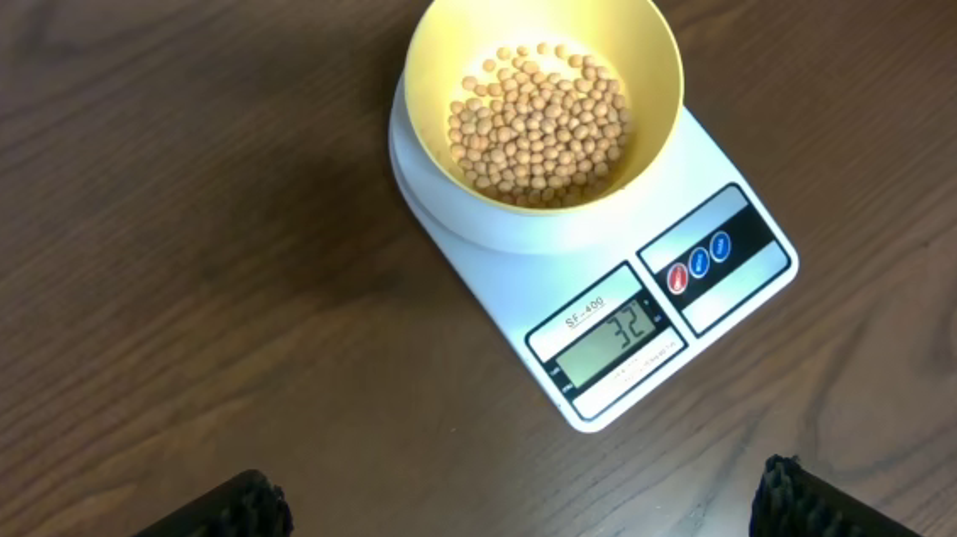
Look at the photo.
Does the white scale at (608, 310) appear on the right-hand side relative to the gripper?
yes
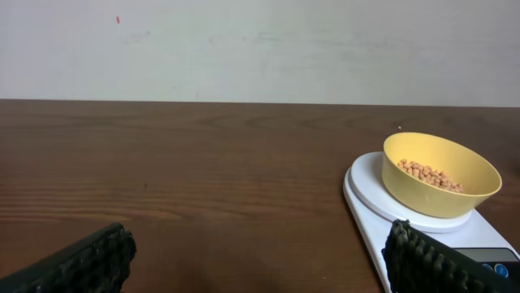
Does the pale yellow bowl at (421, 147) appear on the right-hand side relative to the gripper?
yes
